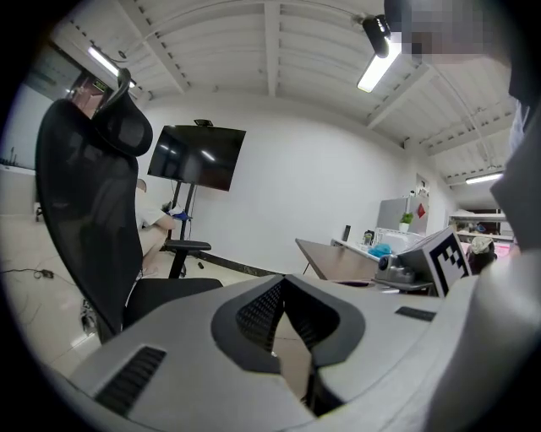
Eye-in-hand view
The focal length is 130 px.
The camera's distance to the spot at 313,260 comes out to 56 cm.
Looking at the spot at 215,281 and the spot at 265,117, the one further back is the spot at 265,117.
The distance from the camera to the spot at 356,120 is 160 cm.
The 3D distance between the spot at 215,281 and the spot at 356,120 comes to 265 cm.
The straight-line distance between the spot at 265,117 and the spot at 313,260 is 188 cm.
